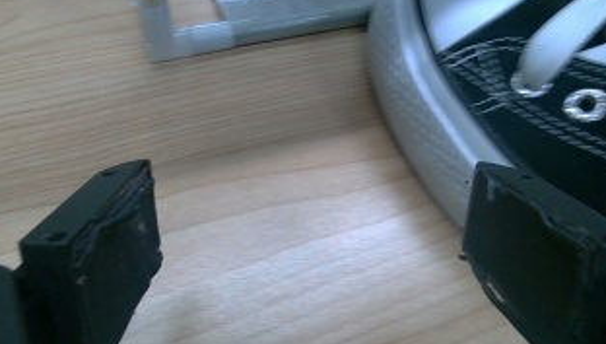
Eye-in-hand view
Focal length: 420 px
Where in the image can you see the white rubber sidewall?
<416, 105>

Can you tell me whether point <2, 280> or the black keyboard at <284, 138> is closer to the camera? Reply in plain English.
I can't find the black keyboard in this picture.

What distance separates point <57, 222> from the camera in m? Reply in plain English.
Its depth is about 0.073 m.

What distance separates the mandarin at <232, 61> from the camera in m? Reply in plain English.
I can't spot any mandarin.

